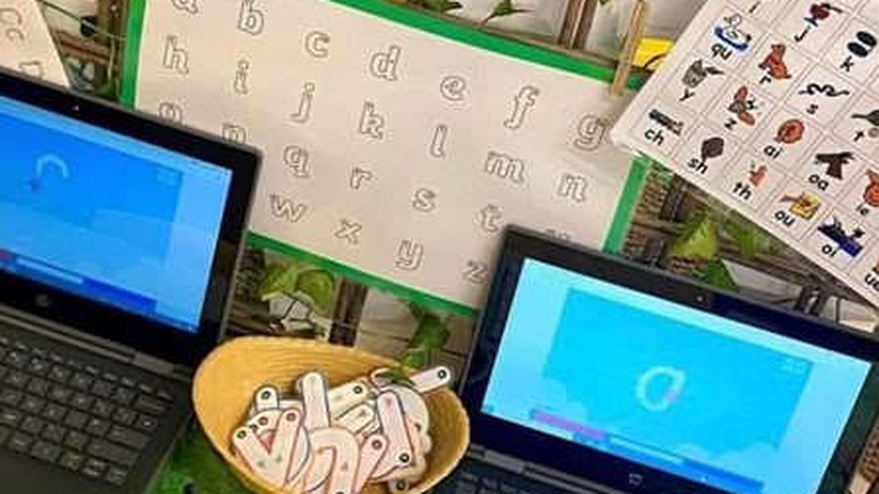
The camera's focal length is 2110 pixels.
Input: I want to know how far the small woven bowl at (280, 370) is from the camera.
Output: 1.51m or so.
